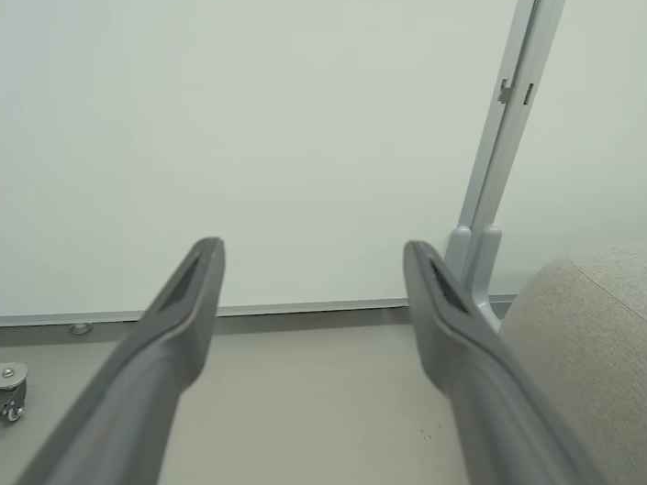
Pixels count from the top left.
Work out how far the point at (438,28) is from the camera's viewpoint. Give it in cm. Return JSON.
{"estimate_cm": 66.0}
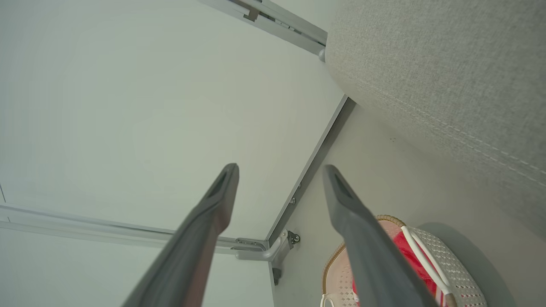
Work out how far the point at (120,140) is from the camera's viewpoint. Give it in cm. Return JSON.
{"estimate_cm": 75.0}
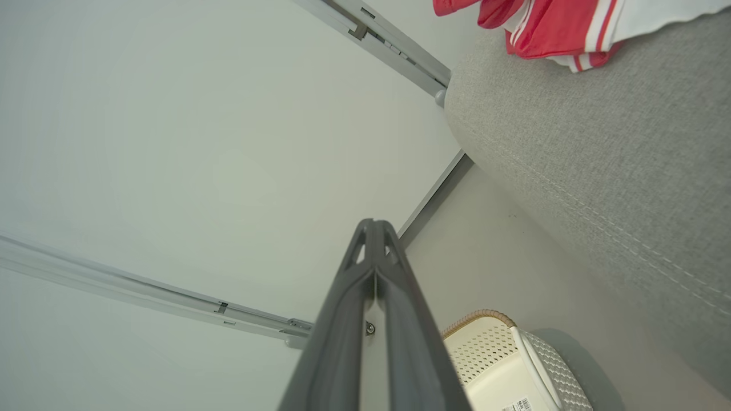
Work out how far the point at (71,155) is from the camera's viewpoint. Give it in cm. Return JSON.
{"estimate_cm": 70.4}
